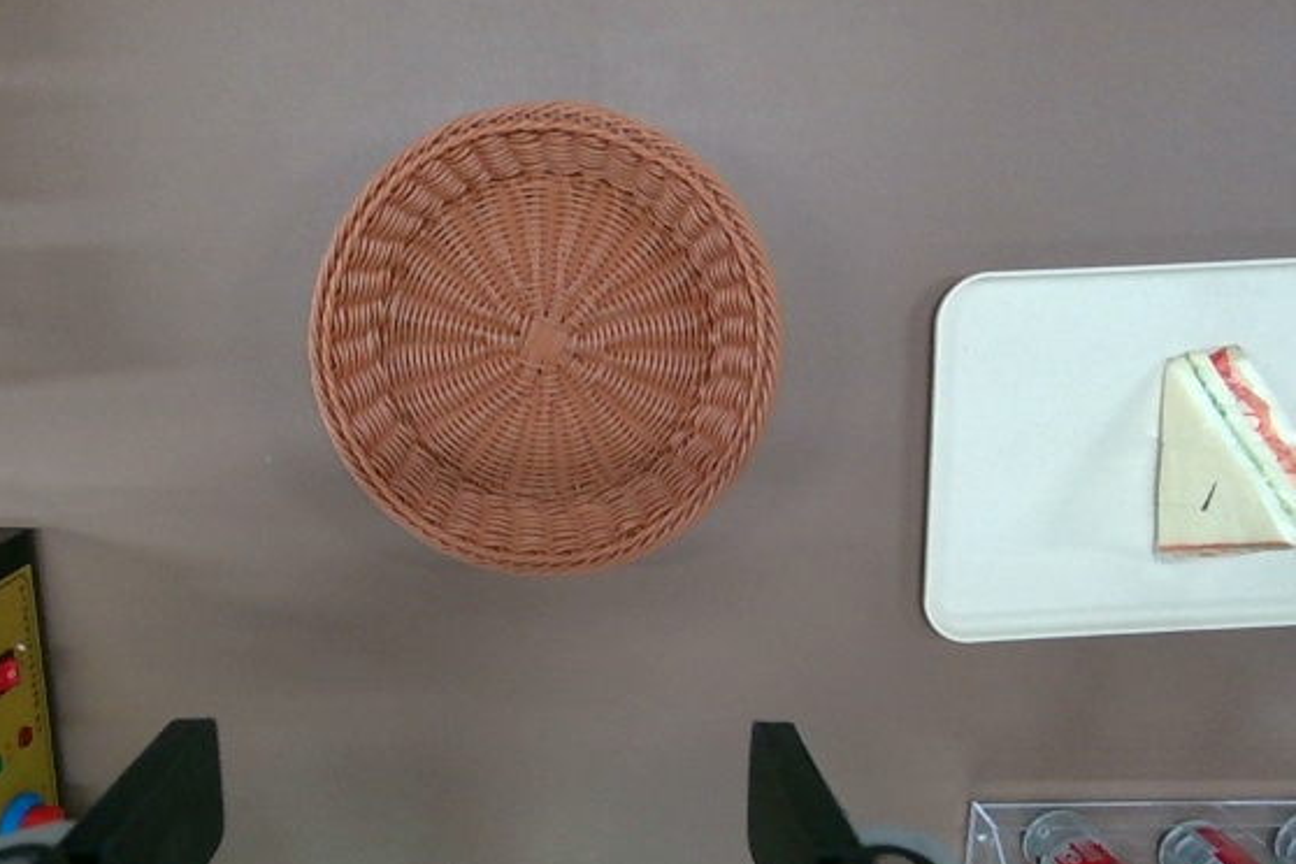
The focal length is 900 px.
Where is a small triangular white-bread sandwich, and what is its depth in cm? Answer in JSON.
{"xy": [1227, 468], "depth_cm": 57.8}
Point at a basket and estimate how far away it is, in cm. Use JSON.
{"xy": [544, 317], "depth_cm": 59.9}
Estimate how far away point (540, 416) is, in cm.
61.4
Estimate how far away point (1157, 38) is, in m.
0.58
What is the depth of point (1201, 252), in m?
0.61
